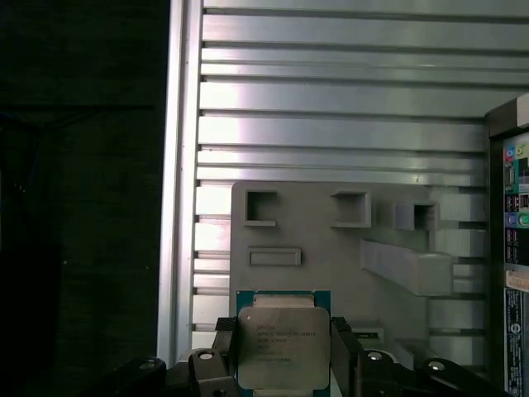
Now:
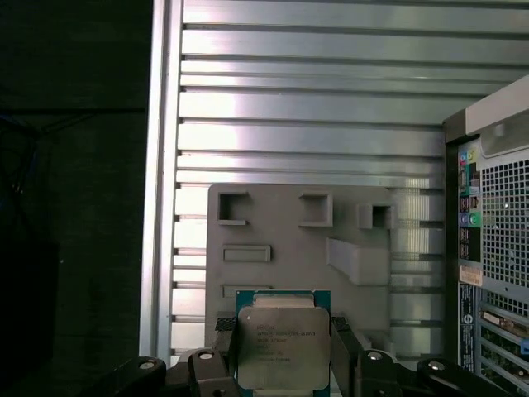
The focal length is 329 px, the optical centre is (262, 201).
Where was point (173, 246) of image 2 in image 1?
[194, 249]
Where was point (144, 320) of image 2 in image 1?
[162, 329]
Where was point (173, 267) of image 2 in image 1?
[193, 271]
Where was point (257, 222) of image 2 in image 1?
[286, 222]
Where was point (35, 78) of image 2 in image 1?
[37, 75]
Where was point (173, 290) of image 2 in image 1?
[193, 297]
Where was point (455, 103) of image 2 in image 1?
[498, 94]
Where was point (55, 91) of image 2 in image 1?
[58, 87]
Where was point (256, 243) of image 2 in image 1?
[284, 246]
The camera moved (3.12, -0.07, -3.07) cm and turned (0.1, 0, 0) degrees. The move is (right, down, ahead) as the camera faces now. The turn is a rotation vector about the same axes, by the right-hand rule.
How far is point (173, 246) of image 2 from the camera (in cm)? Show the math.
Same point in image 1: (194, 249)
Lens distortion: small
With the camera's turn undone = (194, 249) rotated by (-0.1, 0, 0) degrees = (194, 250)
Disparity in x = 194 - 173 = 21 px
Pixels from centre = 194 - 262 = -68 px
Depth = (focal length × move right - pixels from centre × move ahead) / disparity = (329 × 3.12 - (-68) × (-3.07)) / 21 = (1026.48 - 208.76) / 21 = 817.72 / 21 = 38.9 cm
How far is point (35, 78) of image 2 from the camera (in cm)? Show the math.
Same point in image 1: (37, 75)
Lens distortion: small
With the camera's turn undone = (37, 75) rotated by (-0.1, 0, 0) degrees = (37, 76)
Disparity in x = 37 - 35 = 2 px, too small to triangulate
Estimated depth ≈ 124.8 cm
